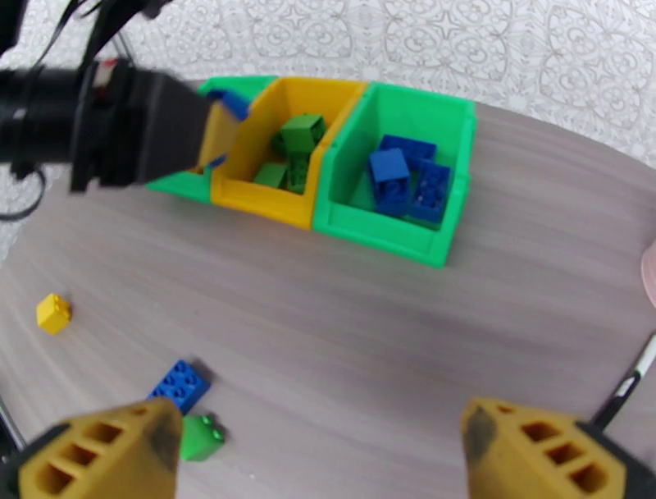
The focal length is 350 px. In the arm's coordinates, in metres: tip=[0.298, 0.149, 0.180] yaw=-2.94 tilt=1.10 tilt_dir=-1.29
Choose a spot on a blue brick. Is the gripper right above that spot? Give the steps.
Blue brick: at (183, 385)
Going straight down, the gripper lands at: (366, 446)
Offset right in the picture ≈ -0.148 m
Offset up in the picture ≈ 0.045 m
Picture right, in the arm's axes = (cos(yaw), sin(yaw)) = (cos(-2.94), sin(-2.94)) = (-0.980, -0.200)
Picture up, in the arm's axes = (-sin(yaw), cos(yaw)) = (0.200, -0.980)
Move = offset right × picture right + offset up × picture up = -0.148 × (-0.980, -0.200) + 0.045 × (0.200, -0.980) = (0.154, -0.014) m
Target = tip + move = (0.298, 0.149) + (0.154, -0.014) = (0.452, 0.135) m
Length of the move = √(0.154² + (-0.014)²) = 0.155 m
Lined up (within 0.02 m)? 0.155 ≥ 0.02, so no
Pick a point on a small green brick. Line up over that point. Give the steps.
Small green brick: at (203, 439)
Going straight down, the gripper lands at: (366, 446)
Offset right in the picture ≈ -0.123 m
Offset up in the picture ≈ 0.000 m
Picture right, in the arm's axes = (cos(yaw), sin(yaw)) = (cos(-2.94), sin(-2.94)) = (-0.980, -0.200)
Picture up, in the arm's axes = (-sin(yaw), cos(yaw)) = (0.200, -0.980)
Move = offset right × picture right + offset up × picture up = -0.123 × (-0.980, -0.200) + 0.000 × (0.200, -0.980) = (0.121, 0.025) m
Target = tip + move = (0.298, 0.149) + (0.121, 0.025) = (0.419, 0.174) m
Length of the move = √(0.121² + 0.025²) = 0.124 m
Lined up before moving (within 0.02 m)? 0.124 ≥ 0.02, so no
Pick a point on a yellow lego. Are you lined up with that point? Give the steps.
Yellow lego: at (53, 310)
Going straight down, the gripper lands at: (366, 446)
Offset right in the picture ≈ -0.354 m
Offset up in the picture ≈ 0.107 m
Picture right, in the arm's axes = (cos(yaw), sin(yaw)) = (cos(-2.94), sin(-2.94)) = (-0.980, -0.200)
Picture up, in the arm's axes = (-sin(yaw), cos(yaw)) = (0.200, -0.980)
Move = offset right × picture right + offset up × picture up = -0.354 × (-0.980, -0.200) + 0.107 × (0.200, -0.980) = (0.368, -0.034) m
Target = tip + move = (0.298, 0.149) + (0.368, -0.034) = (0.666, 0.115) m
Length of the move = √(0.368² + (-0.034)²) = 0.370 m
Lined up (within 0.02 m)? 0.370 ≥ 0.02, so no
